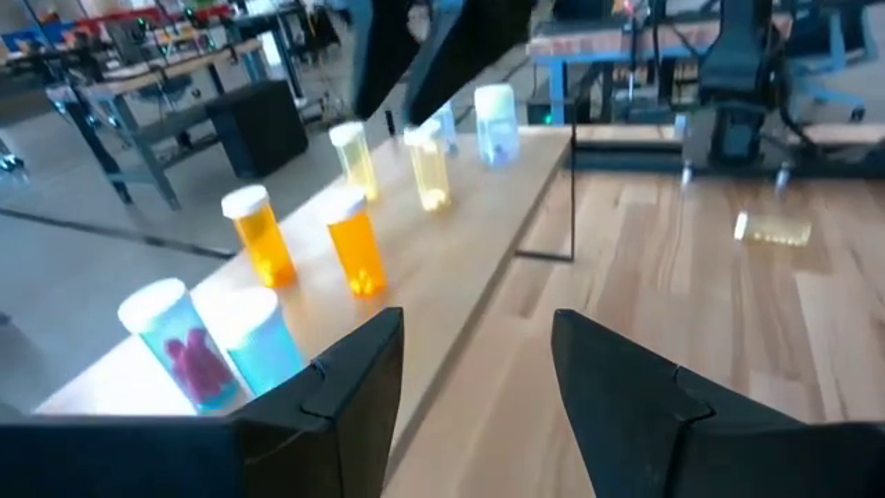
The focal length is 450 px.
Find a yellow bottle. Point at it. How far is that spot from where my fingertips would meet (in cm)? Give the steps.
Where the fingertips would meet: at (486, 331), depth ≈ 11.0 cm
Yellow bottle: at (246, 208), depth ≈ 26.6 cm
Forward = object depth - fingertip depth = 26.6 - 11.0 = 15.6 cm
Right of the fingertips ≈ -12.8 cm
Down from the fingertips ≈ -4.5 cm
Total distance = √(forward² + right² + down²) = √(15.6² + (-12.8)² + (-4.5)²) = 20.7 cm
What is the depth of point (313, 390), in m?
0.065
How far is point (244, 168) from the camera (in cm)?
335.2
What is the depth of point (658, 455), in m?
0.065
